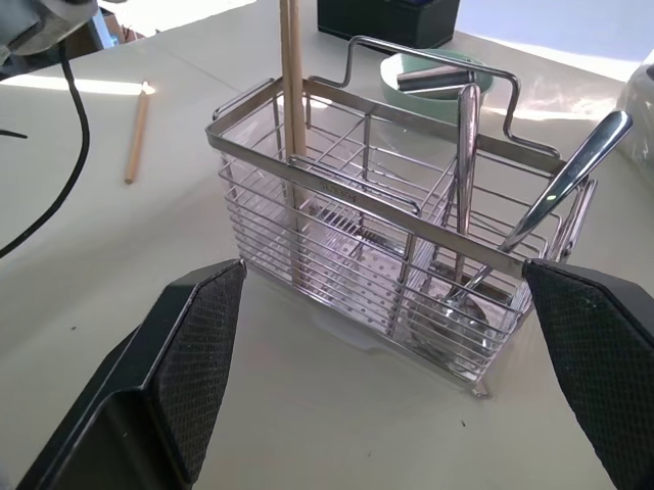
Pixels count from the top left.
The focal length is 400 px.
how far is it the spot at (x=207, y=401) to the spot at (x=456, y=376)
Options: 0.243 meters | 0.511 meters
0.243 meters
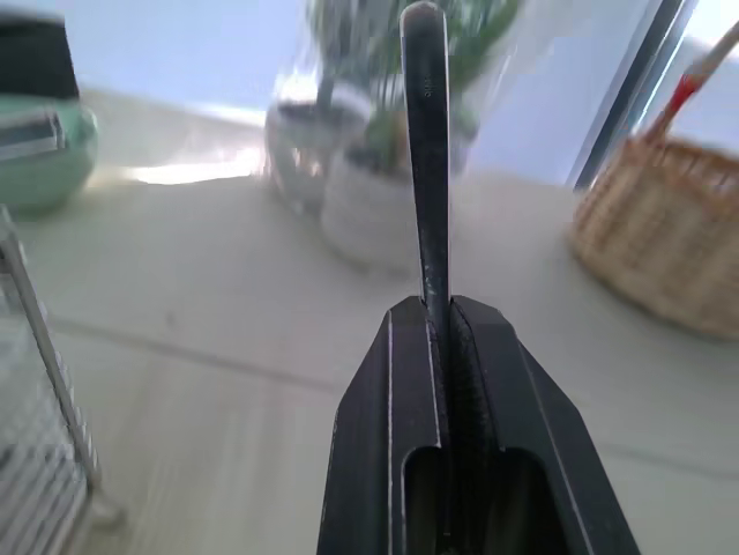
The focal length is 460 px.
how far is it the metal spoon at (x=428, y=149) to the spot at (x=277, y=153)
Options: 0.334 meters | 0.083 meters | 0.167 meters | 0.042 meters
0.334 meters
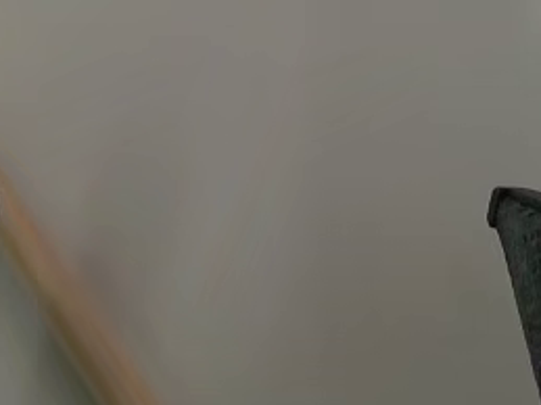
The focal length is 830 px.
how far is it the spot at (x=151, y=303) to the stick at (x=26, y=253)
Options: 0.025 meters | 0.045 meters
0.025 meters
